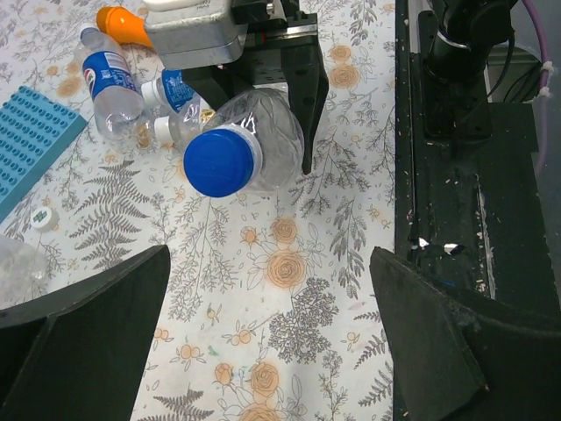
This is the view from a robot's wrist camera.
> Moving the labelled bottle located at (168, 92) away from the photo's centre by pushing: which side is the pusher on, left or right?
right
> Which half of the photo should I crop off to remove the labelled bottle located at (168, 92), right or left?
left
